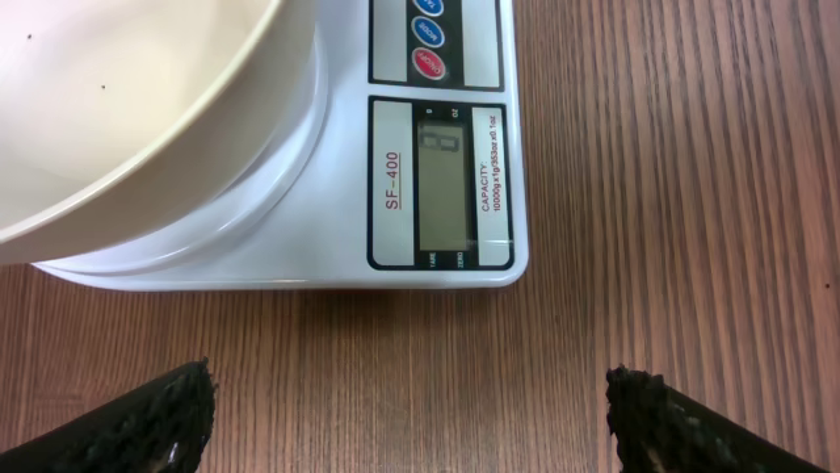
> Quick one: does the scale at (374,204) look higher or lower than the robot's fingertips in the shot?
higher
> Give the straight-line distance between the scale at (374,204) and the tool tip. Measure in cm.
8.0
